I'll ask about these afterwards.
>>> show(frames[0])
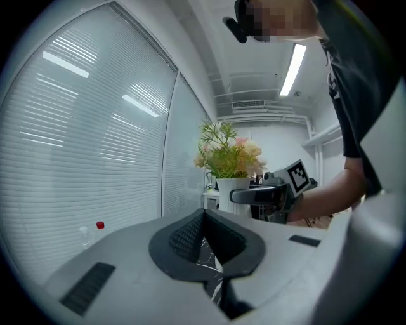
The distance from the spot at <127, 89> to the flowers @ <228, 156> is 2.6 ft.
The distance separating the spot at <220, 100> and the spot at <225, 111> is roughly 1.2 ft.
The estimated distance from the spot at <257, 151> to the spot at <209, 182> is 6.2 ft.
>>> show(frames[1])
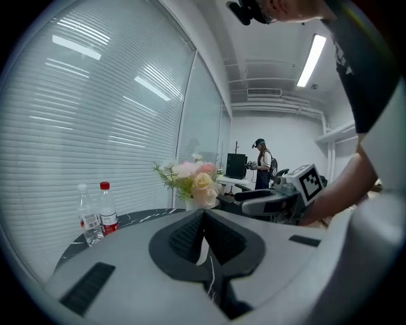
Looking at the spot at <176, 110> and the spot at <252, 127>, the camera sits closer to the spot at <176, 110>.
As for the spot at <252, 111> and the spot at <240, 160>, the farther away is the spot at <252, 111>.
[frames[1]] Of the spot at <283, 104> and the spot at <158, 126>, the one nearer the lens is the spot at <158, 126>.
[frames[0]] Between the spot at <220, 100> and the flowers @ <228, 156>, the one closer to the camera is the flowers @ <228, 156>.
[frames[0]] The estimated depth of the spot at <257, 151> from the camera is 0.5 ft.
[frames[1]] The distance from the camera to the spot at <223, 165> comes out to 7.6 ft.
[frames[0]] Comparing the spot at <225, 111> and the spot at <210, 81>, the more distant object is the spot at <225, 111>.
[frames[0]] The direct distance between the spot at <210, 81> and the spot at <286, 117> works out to 7.9 ft.
